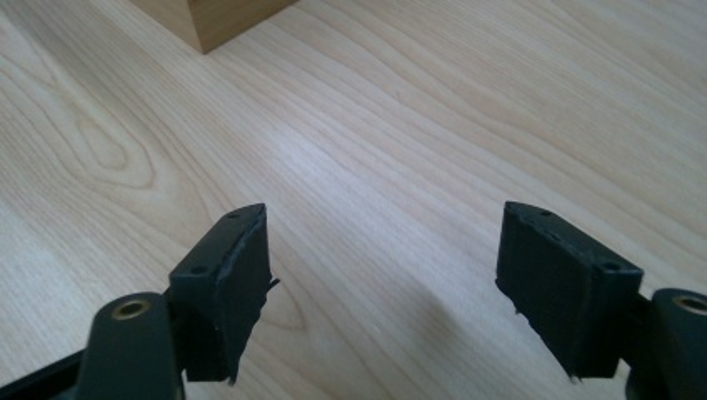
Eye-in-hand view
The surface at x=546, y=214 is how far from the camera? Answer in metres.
The depth is 0.089 metres.
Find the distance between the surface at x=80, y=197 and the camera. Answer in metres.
Looks like 0.126 metres.
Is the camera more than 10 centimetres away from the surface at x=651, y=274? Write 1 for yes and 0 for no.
1
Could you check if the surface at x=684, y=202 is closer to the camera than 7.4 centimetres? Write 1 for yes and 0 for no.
0
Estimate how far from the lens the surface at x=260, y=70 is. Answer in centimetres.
16.4 centimetres from the camera.
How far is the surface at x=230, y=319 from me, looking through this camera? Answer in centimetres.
Its depth is about 6.9 centimetres.
